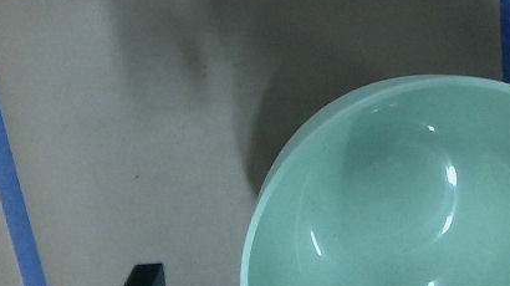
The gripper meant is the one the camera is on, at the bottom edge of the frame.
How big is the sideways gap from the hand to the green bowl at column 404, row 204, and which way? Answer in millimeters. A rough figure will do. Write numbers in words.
forty millimetres right
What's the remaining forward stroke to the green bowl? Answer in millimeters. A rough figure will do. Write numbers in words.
one hundred fourteen millimetres
